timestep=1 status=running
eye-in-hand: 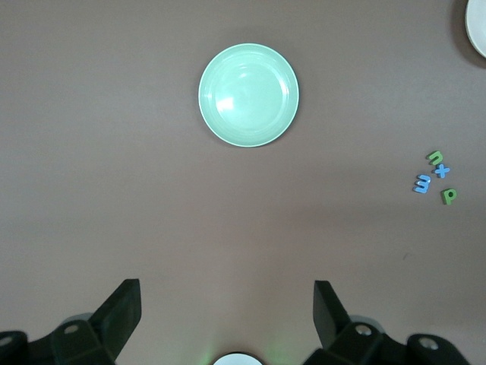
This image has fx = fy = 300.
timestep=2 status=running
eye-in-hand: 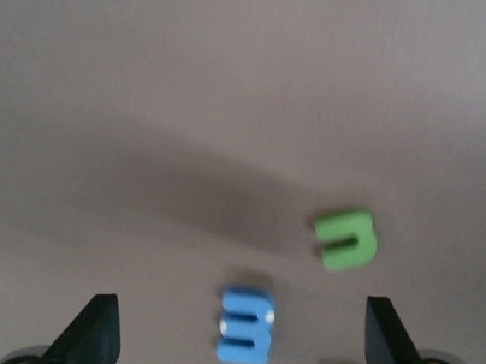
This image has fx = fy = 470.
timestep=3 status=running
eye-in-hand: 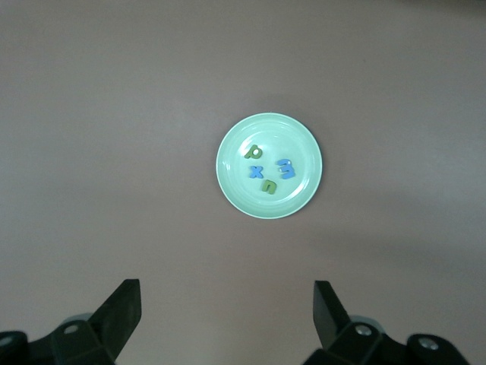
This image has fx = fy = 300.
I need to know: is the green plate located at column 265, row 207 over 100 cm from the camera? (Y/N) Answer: N.
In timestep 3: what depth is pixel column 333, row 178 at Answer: Approximately 56.2 cm.
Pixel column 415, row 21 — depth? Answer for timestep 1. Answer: Pixel column 415, row 21 sits about 57.2 cm away.
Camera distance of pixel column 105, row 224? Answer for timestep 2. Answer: The camera is 21.2 cm from pixel column 105, row 224.
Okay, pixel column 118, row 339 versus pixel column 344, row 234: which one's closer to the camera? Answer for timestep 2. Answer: Pixel column 118, row 339 is nearer the lens.
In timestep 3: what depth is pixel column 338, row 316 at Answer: Around 11.5 cm.
